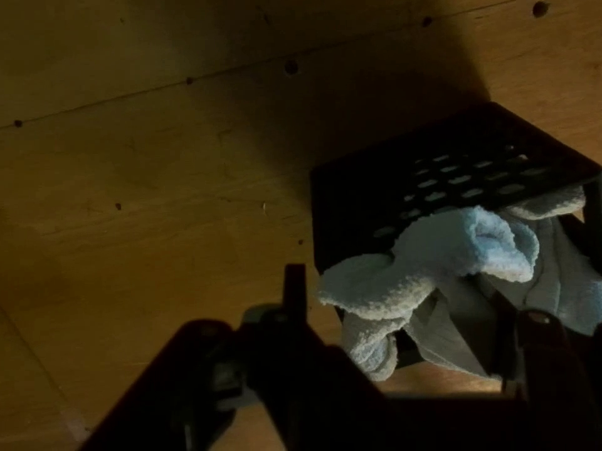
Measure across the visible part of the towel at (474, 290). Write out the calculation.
Actual span ≈ 12.7 cm
Edges: (343, 322), (589, 264)
Span in pixels = √((589 − 343)² + (322 − 264)²) = 253 px
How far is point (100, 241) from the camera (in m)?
0.369
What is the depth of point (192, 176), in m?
0.342
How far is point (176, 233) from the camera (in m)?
0.366
